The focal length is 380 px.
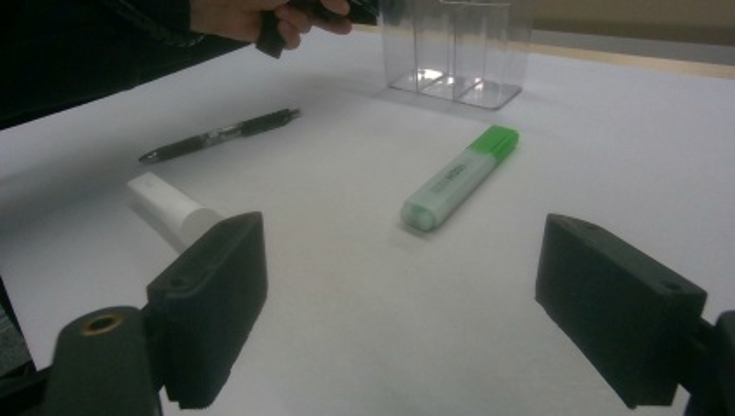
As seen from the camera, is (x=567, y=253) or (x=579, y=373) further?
(x=579, y=373)

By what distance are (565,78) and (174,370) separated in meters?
0.41

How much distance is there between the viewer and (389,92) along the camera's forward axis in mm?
390

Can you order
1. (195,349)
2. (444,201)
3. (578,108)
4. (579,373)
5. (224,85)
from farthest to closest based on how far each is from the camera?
(224,85) > (578,108) > (444,201) > (579,373) > (195,349)

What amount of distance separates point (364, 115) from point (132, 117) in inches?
10.32

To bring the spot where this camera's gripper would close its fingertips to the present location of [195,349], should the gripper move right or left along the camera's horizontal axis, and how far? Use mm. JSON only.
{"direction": "left", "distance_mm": 38}

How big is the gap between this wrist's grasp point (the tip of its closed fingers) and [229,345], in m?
0.06

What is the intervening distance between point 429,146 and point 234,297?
24.6cm

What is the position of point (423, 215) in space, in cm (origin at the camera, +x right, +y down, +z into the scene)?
(3.3, 0.4, 22.1)

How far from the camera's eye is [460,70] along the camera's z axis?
0.33 meters

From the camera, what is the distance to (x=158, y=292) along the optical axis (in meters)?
0.06

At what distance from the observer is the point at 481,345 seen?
0.17 meters

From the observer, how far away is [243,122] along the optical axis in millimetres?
357

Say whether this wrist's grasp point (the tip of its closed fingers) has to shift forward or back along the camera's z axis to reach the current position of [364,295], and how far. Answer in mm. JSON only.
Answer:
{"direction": "forward", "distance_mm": 82}

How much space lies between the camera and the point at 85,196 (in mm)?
296

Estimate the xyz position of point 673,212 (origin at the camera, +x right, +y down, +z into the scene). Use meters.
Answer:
(0.177, 0.002, 0.216)

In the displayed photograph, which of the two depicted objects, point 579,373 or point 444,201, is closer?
point 579,373

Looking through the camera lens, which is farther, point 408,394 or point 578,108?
point 578,108

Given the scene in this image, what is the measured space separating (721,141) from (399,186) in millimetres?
230

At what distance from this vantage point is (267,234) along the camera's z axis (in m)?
0.24

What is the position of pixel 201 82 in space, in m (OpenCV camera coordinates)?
(-0.208, -0.159, 0.474)

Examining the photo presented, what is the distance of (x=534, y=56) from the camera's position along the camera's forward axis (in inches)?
16.70

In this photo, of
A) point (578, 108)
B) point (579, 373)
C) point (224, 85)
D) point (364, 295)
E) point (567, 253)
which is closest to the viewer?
point (567, 253)

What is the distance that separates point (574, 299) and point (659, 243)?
15.9 centimetres

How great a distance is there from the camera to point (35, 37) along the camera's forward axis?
26.1cm

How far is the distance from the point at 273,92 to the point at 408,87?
0.15 metres

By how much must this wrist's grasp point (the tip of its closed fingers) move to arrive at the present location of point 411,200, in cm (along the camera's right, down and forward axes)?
(1.8, -1.1, 11.6)
